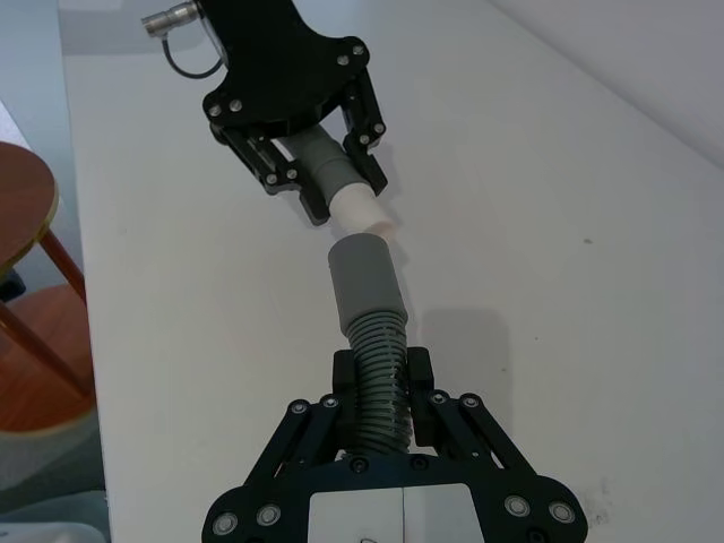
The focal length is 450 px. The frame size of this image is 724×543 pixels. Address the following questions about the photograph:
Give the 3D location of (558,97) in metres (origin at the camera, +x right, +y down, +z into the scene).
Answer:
(0.168, -0.151, 0.382)

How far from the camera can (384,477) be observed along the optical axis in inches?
4.22

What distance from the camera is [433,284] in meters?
0.288

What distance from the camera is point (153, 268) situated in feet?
0.989

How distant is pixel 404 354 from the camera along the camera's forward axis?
0.534 ft

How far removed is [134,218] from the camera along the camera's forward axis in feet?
1.066

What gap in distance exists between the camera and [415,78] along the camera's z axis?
1.306ft

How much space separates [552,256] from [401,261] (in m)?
0.102

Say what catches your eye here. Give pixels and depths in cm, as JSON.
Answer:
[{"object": "ribbed hose", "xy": [379, 379], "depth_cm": 15.6}]

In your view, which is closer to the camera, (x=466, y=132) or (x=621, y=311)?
(x=621, y=311)

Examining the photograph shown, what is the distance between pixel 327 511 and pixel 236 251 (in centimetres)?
22.9

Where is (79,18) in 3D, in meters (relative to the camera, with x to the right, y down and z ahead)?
(-0.305, -0.271, 0.472)

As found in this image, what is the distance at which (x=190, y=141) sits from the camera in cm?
36.5

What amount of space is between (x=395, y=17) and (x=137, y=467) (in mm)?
449

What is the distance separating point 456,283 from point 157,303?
19.3 centimetres

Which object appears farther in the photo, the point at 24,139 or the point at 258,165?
the point at 24,139

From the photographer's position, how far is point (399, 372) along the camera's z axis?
0.519 ft

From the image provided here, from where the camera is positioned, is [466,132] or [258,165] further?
[466,132]
